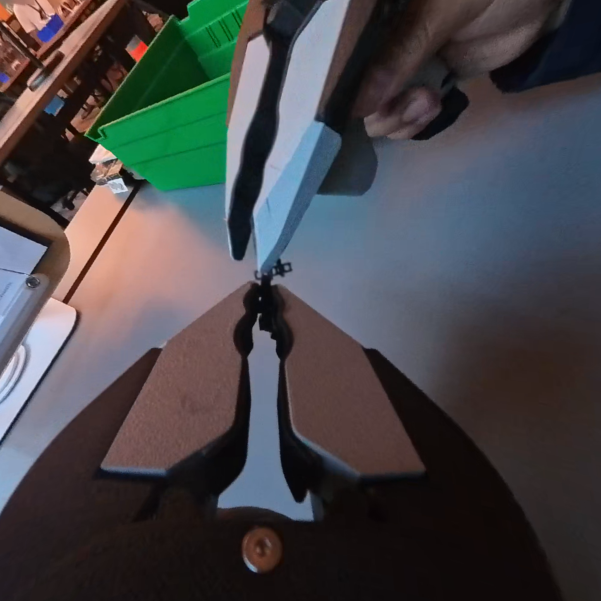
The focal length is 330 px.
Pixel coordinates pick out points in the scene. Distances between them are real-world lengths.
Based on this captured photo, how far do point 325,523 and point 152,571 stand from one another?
2.7cm

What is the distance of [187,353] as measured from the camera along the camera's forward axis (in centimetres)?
9.0

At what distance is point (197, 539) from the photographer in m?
0.05

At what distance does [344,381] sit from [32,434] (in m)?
0.38

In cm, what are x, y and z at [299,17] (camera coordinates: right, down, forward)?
(-0.3, -12.2, 15.3)

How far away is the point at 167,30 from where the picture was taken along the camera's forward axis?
42.7 cm

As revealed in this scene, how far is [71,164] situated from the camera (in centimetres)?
188.4

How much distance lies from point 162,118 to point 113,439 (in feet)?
1.03

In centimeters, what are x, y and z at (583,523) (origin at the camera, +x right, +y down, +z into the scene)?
(10.3, 8.4, 13.1)

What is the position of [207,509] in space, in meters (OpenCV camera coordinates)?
(-0.023, 0.050, 0.075)

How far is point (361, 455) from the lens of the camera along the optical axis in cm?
6.8

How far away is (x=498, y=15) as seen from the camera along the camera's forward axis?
159mm

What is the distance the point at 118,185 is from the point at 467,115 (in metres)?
0.42

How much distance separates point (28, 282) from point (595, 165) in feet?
1.42

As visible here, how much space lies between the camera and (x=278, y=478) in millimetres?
183

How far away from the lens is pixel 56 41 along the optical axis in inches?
139.84

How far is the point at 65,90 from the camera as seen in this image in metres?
1.58
